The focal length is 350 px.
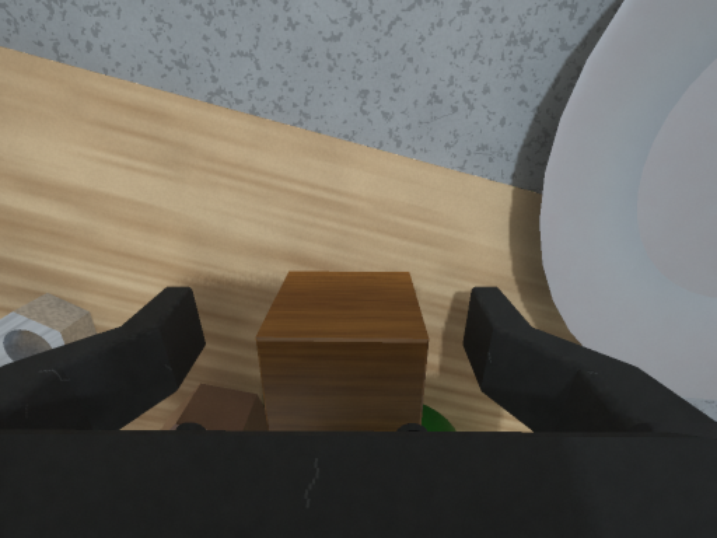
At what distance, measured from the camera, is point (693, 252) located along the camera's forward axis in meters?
0.111

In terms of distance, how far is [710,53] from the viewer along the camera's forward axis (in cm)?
8.9

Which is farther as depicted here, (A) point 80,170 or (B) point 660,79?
(A) point 80,170

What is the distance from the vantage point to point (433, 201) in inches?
4.32

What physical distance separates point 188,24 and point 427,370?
0.436 feet

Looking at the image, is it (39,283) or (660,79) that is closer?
(660,79)

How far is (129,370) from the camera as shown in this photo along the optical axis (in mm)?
87

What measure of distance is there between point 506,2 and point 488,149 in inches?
1.43

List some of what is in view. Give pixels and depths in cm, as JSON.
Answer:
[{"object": "nut", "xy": [44, 321], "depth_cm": 11.5}, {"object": "block", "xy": [343, 353], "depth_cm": 8.3}]

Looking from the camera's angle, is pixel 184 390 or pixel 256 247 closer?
pixel 256 247

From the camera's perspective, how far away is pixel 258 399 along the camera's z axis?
0.458 feet

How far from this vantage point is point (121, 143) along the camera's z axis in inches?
4.12

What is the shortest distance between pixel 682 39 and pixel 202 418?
17.4cm

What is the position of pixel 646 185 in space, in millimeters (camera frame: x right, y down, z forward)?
(84, -24, 103)

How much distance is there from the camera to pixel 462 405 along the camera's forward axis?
14.1 centimetres

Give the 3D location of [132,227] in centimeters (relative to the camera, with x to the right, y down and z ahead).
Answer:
(-7.3, -1.3, 11.5)

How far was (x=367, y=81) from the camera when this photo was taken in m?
0.100
